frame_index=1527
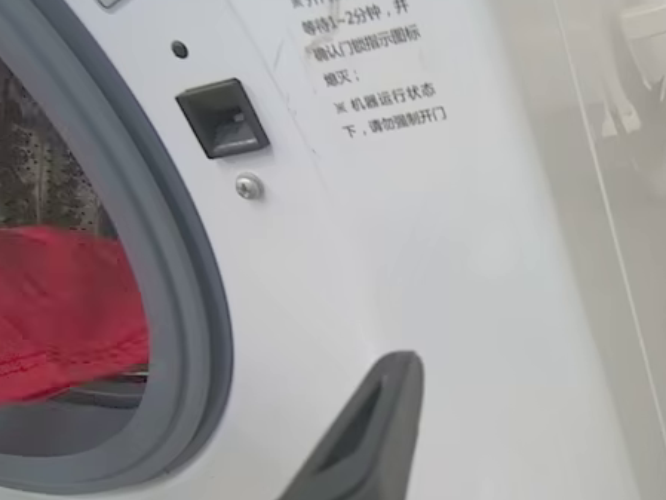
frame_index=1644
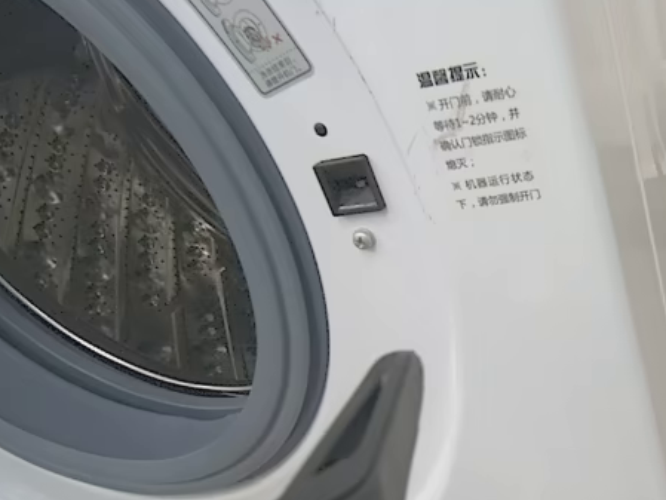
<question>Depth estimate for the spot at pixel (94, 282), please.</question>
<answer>642 millimetres</answer>
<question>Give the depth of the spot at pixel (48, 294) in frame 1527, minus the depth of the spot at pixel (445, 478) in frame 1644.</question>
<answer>51 millimetres</answer>
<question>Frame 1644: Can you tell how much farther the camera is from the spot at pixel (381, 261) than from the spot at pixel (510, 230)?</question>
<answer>54 millimetres</answer>
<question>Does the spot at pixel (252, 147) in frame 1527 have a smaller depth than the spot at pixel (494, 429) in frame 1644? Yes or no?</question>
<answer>yes</answer>
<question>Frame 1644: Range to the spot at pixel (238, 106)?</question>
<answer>269 millimetres</answer>
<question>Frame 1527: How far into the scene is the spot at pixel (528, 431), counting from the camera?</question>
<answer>215 millimetres</answer>
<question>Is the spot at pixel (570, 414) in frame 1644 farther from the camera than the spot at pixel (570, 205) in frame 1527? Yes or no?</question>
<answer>yes</answer>
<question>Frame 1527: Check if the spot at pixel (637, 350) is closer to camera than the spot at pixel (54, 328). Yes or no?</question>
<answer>yes</answer>
